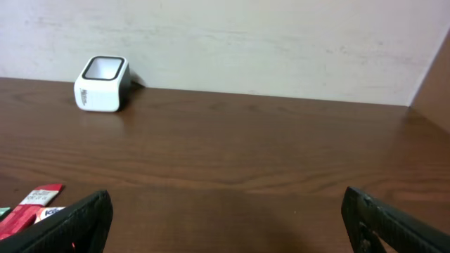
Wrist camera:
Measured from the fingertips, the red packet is 279 millimeters away.
